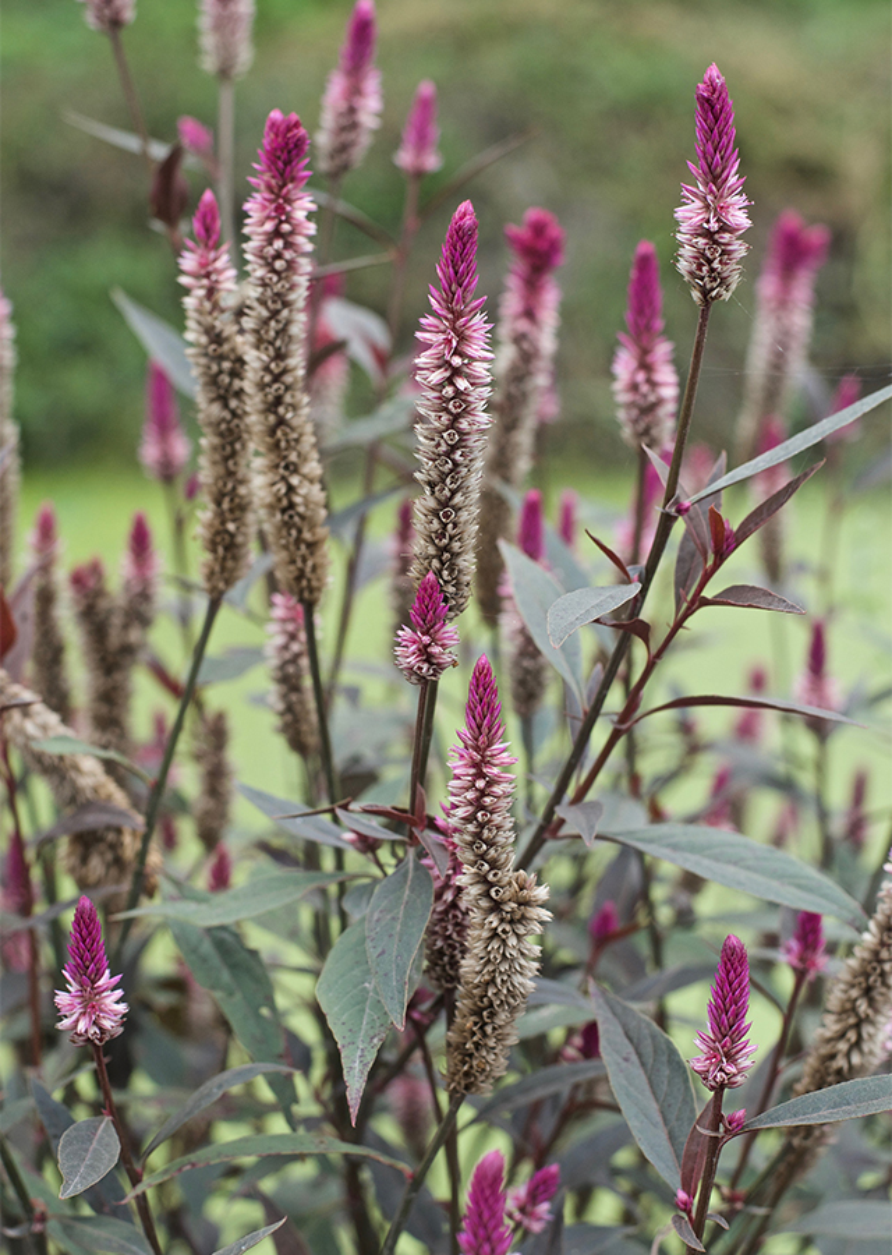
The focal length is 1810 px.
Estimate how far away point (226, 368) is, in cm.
64.0
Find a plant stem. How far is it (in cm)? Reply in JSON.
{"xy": [643, 594], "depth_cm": 59.0}
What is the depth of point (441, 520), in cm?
53.7
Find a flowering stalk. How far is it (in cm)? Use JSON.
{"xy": [450, 414], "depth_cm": 52.2}
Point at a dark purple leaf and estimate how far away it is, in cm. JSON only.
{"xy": [753, 600], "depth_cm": 56.3}
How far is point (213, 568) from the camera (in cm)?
67.1
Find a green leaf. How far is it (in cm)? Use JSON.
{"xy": [261, 1152], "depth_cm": 58.1}
